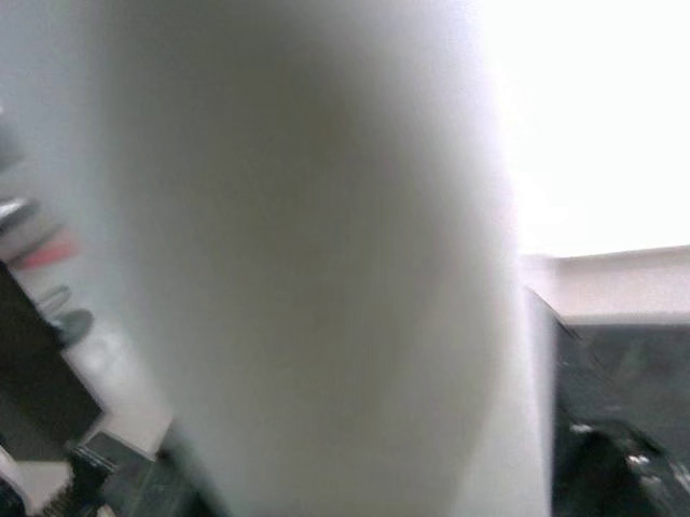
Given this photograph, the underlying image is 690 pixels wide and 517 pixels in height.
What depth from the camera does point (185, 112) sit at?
2.07 inches

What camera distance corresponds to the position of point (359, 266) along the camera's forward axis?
5.1cm

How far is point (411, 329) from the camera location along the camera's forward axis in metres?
0.05

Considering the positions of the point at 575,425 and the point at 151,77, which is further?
the point at 575,425

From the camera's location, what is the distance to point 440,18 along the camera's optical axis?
0.08 meters

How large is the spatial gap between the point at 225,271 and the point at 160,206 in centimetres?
1.1

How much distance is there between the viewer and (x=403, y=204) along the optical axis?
0.05 meters

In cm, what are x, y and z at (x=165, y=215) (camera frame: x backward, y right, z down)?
(-4.9, -2.0, -0.4)

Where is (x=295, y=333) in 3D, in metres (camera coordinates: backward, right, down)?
(-0.051, -0.006, 0.009)

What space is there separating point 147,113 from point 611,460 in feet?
0.25

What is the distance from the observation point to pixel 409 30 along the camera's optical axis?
0.04 meters

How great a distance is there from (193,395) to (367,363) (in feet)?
0.08

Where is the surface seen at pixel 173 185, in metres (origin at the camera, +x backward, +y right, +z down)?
(-0.054, -0.021, -0.008)

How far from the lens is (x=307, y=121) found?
46 millimetres

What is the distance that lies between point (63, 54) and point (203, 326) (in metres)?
0.10

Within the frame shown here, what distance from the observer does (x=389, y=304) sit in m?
0.05

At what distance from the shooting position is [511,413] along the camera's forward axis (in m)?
0.06

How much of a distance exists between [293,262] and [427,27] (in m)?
0.03
